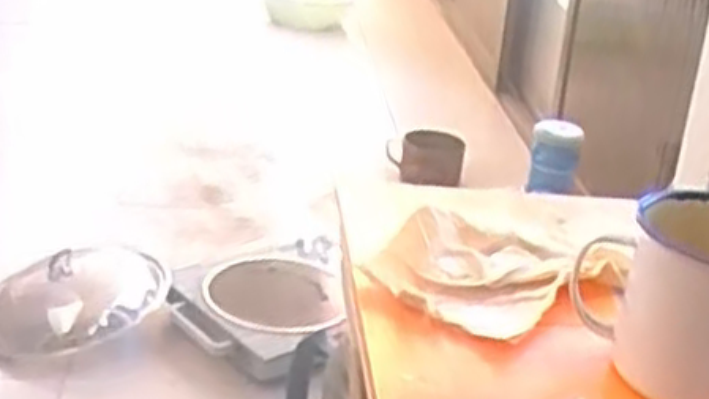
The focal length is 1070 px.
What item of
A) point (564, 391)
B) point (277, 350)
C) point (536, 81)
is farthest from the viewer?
point (536, 81)

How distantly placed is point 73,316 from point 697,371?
118.1 centimetres

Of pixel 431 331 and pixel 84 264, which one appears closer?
pixel 431 331

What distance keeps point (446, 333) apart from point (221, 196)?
57.44 inches

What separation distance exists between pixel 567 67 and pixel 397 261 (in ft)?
5.60

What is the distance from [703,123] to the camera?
1.15 meters

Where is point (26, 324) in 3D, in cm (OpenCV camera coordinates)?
(-47.8, 18.1, 157.9)

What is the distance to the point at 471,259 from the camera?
68.6cm

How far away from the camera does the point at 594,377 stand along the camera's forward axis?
624 mm

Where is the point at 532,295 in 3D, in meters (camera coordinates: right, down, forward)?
(0.112, 0.060, 0.666)

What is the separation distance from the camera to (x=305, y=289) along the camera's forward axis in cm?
163.4

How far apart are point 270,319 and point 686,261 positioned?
1126mm

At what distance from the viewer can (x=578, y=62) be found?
2272 mm

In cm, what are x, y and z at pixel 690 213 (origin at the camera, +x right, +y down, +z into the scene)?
(19.0, 0.8, 59.8)

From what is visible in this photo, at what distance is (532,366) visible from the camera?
2.047 feet

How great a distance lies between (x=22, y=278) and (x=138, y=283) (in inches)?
7.80

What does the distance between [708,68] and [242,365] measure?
0.77 m

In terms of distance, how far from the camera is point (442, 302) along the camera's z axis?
65.9cm

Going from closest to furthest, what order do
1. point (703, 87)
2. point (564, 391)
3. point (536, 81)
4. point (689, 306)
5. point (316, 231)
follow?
point (689, 306)
point (564, 391)
point (703, 87)
point (316, 231)
point (536, 81)

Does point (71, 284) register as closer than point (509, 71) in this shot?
Yes

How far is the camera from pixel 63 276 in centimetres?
162.4

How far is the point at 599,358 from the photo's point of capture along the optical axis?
2.073ft

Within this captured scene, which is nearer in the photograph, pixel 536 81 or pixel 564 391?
pixel 564 391
